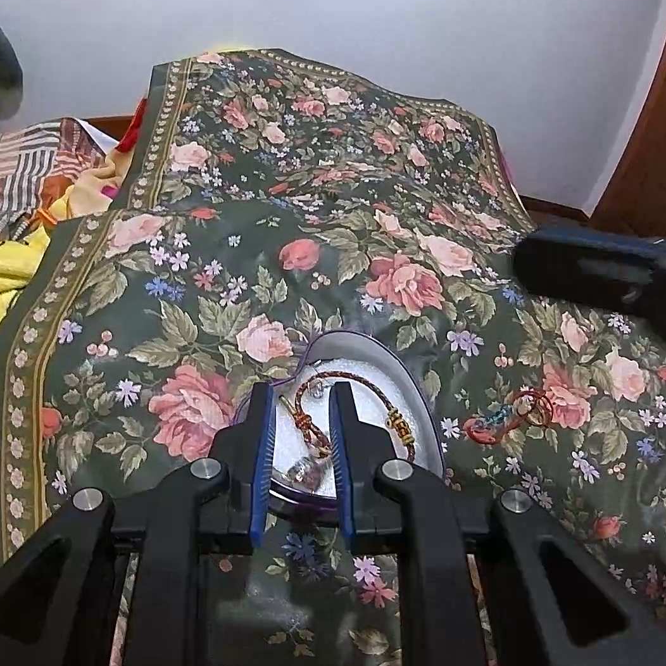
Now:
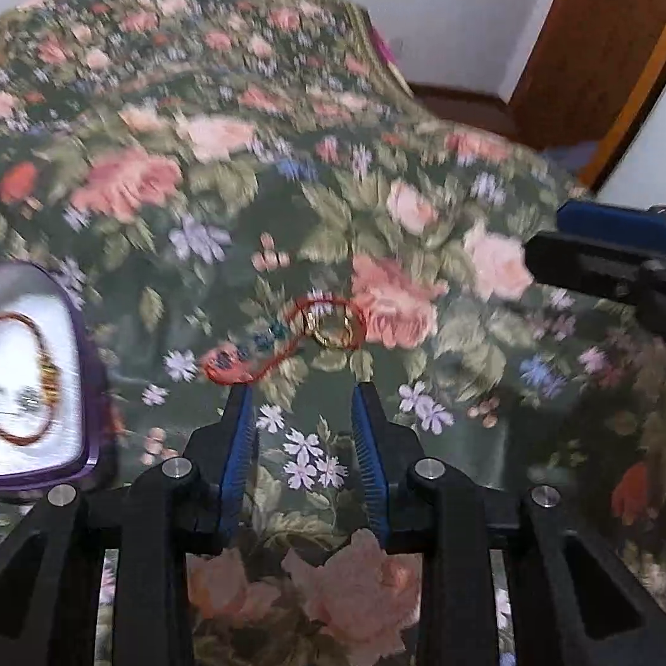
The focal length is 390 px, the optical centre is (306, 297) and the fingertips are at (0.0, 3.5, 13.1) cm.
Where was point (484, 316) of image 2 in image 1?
[616, 411]
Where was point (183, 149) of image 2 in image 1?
[431, 261]
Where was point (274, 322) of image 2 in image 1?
[503, 404]
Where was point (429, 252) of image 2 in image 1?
[583, 366]
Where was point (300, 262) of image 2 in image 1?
[518, 364]
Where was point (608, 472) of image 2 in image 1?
out of view
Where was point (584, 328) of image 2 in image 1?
out of view
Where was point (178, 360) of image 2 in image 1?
[449, 424]
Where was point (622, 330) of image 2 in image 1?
out of view
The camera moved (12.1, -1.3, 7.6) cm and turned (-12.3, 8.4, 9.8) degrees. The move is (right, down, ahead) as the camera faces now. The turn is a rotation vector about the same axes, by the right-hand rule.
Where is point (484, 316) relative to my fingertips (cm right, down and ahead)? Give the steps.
Same point in image 1: (616, 411)
Lens distortion: too large to triangulate
Depth ≈ 19.2 cm
Right of the camera ≈ 9.5 cm
Down from the camera ≈ 1.1 cm
Offset = (right, down, depth) − fingertips = (9.5, 1.1, 19.2) − (0.0, 3.5, 13.1) = (9.5, -2.4, 6.1) cm
Would the fingertips close on that exact spot? no
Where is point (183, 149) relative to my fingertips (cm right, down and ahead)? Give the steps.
Same point in image 1: (431, 261)
Lens distortion: too large to triangulate
Depth ≈ 22.0 cm
Right of the camera ≈ -7.6 cm
Down from the camera ≈ -9.1 cm
Offset = (right, down, depth) − fingertips = (-7.6, -9.1, 22.0) − (0.0, 3.5, 13.1) = (-7.6, -12.6, 8.9) cm
Would the fingertips close on that exact spot? no
